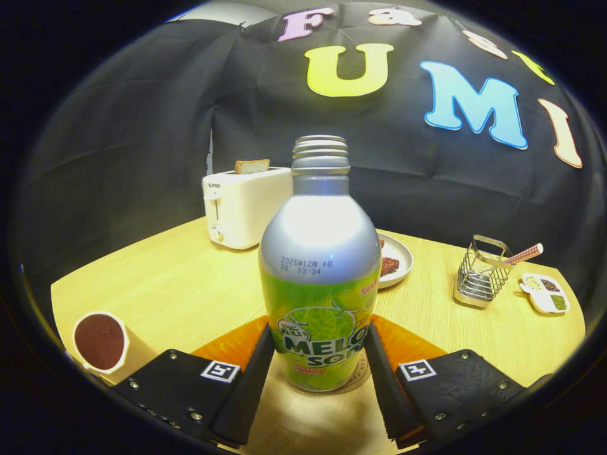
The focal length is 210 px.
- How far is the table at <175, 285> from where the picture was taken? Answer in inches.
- Roughly 11.2 inches
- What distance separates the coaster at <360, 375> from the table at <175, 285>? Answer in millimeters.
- Roughly 305 millimeters
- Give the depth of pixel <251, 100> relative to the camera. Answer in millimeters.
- Roughly 716 millimeters
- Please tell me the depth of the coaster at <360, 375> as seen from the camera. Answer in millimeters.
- Roughly 137 millimeters
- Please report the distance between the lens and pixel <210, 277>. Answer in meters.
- Roughly 0.314 meters
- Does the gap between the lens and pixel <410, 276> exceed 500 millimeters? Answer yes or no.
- No
